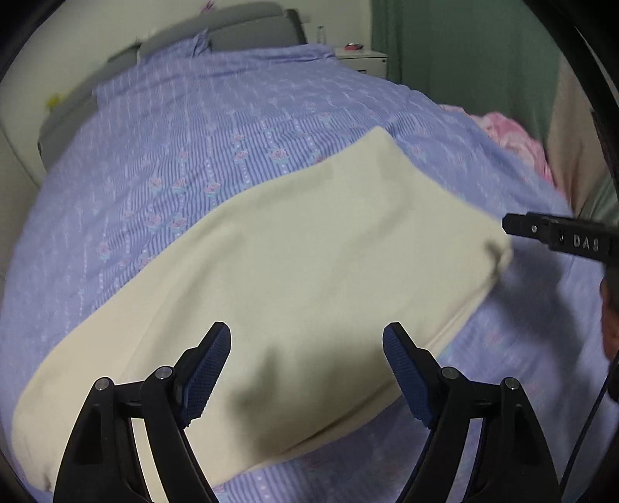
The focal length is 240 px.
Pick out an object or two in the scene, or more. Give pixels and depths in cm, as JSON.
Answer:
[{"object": "purple flowered bedcover", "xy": [231, 135], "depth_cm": 38.0}, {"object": "cream pants", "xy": [290, 271], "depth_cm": 22.5}]

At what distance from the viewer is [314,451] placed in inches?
5.67

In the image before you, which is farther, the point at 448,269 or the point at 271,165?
the point at 271,165

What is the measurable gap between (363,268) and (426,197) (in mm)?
130

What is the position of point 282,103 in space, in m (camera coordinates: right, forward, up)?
(-0.055, 0.449, 0.358)

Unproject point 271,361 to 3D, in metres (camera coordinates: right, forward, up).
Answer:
(-0.030, 0.185, -0.083)

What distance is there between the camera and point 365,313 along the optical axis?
199mm

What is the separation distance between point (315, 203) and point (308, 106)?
0.991 ft

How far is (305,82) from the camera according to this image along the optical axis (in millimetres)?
550

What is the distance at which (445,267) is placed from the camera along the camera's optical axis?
21.1cm

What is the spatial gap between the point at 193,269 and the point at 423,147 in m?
0.360

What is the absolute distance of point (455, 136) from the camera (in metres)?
0.325

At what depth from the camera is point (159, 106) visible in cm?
63.3

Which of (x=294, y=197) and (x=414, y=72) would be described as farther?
(x=414, y=72)

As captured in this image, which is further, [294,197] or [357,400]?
[294,197]

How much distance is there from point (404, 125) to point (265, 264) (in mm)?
334

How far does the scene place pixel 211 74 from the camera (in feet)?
2.251

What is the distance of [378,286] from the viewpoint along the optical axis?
210 mm
